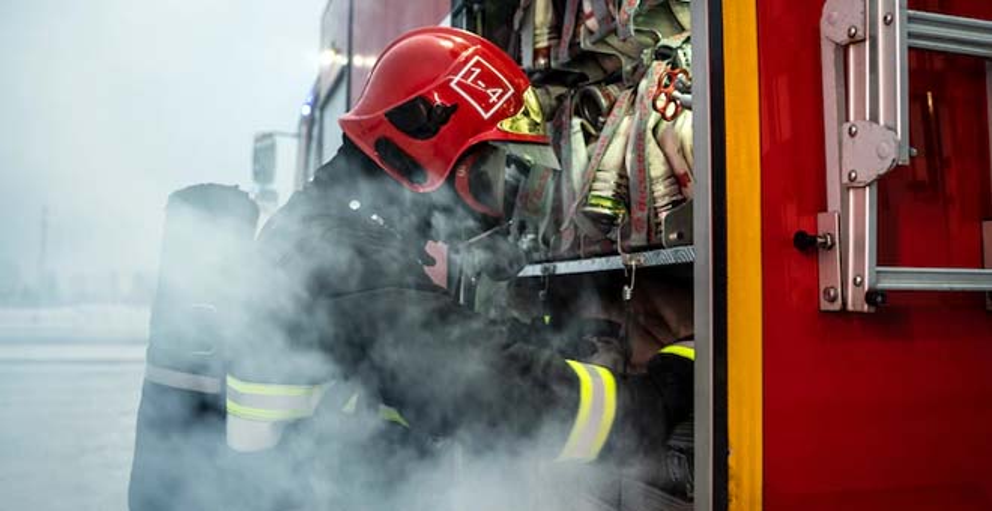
From the lens, the metal shelf rail seen at x=612, y=262 is about 5.7 ft away.
From the lens, the helmet number 1-4 is about 5.2 ft away.
Comparing how far the equipment strap seen at x=642, y=158 and the reflective yellow stripe on jacket seen at x=591, y=412 are from the camera, the nearer is the reflective yellow stripe on jacket.
The depth at the surface at x=511, y=89 is 5.3 ft.
The distance from the camera to the surface at x=365, y=304 is 4.3 ft.
The distance separating the metal shelf rail seen at x=612, y=262 and the helmet number 1-4 seen at x=481, y=86 is roughly 1.3 ft.
